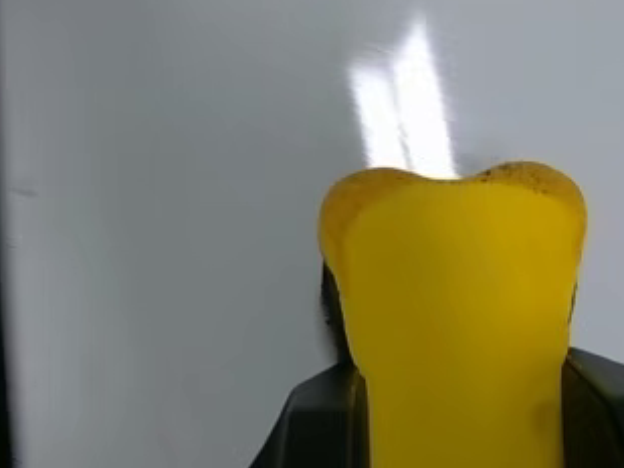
* **distant one of the spot at pixel (505, 115), the spot at pixel (423, 428):** The spot at pixel (505, 115)
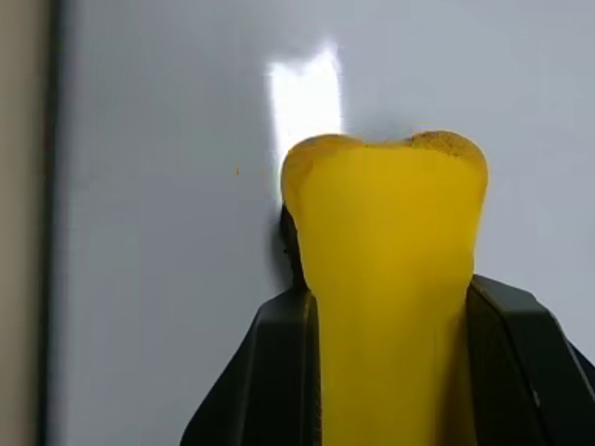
* **distant one of the spot at pixel (333, 22), the spot at pixel (347, 202):** The spot at pixel (333, 22)
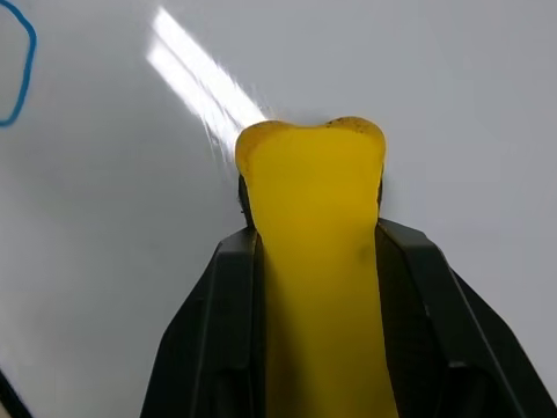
* **distant one of the spot at pixel (257, 395), the small yellow rectangular eraser at pixel (317, 270):** The small yellow rectangular eraser at pixel (317, 270)
